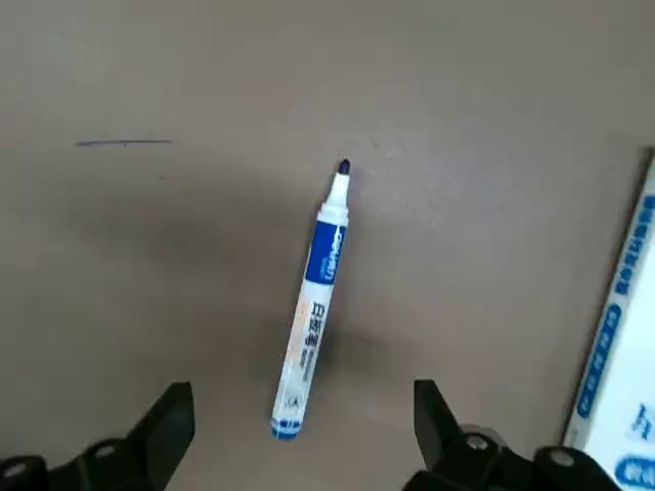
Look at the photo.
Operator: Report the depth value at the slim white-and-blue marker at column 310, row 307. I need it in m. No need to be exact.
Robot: Approx. 0.18 m
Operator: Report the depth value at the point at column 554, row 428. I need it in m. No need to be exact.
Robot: Approx. 0.20 m
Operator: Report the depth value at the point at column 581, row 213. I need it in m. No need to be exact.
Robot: Approx. 0.19 m
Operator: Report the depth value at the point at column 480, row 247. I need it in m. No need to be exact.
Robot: Approx. 0.19 m
